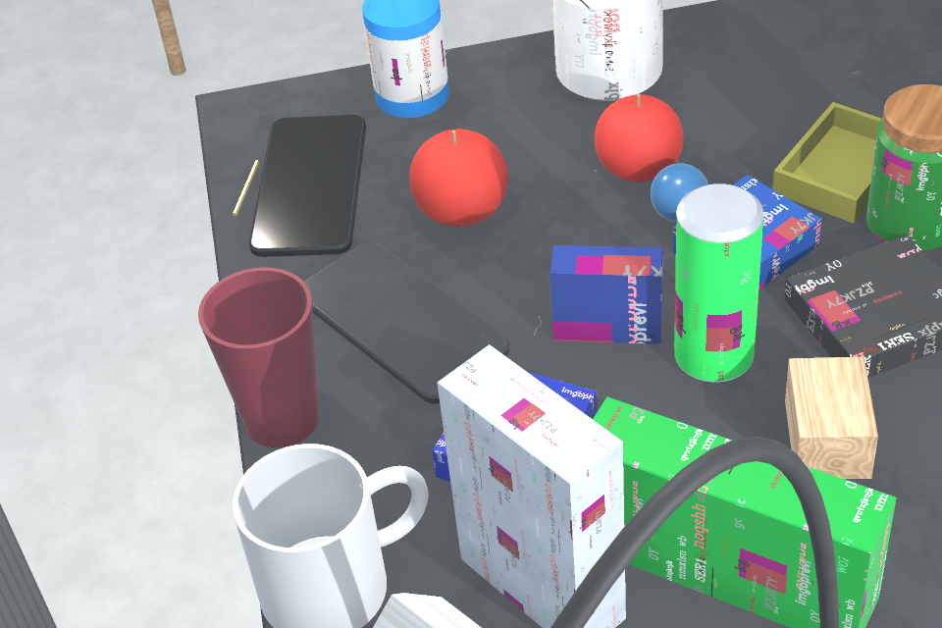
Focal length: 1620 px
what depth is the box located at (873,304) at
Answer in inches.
42.6 inches.
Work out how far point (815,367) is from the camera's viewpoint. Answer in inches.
40.1 inches.
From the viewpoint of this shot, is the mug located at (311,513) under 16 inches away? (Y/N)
N.
